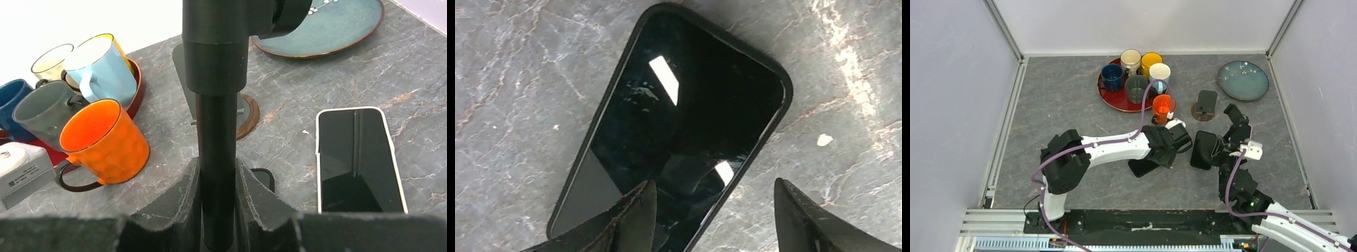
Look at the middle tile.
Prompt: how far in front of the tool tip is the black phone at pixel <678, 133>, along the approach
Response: In the gripper's forward direction, the gap from the tips to the black phone at pixel <678, 133> measures 0.030 m.

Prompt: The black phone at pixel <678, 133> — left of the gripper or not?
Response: Yes

